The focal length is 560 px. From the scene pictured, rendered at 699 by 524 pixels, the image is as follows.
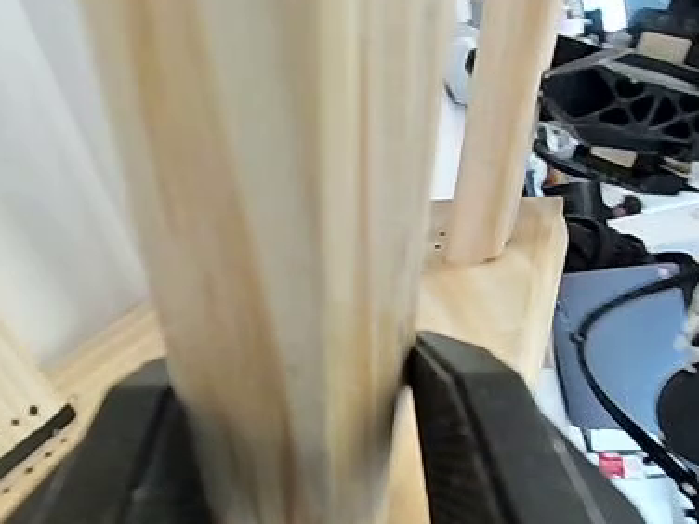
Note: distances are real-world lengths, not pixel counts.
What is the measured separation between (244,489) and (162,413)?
18 mm

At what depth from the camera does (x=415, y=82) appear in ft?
0.218

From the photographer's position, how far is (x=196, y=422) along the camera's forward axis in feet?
0.231

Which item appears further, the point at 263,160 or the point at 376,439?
the point at 376,439

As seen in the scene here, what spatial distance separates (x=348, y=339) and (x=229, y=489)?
0.098 ft

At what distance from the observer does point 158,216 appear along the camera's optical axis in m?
0.059

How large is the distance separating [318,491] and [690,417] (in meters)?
0.352

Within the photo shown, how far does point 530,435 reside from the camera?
65 mm

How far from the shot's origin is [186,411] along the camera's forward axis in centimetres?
7.0

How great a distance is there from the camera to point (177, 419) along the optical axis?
0.068m

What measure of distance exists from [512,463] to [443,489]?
0.039 ft

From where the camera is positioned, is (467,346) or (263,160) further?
(467,346)

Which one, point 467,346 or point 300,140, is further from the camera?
point 467,346

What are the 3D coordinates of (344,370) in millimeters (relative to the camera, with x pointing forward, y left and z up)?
(68, 0, -13)

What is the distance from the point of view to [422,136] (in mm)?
71

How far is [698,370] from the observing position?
0.345 meters

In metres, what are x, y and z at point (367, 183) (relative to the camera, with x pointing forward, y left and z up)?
(0.063, -0.002, 0.008)

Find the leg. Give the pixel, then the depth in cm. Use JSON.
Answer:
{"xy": [277, 188], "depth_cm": 5.8}
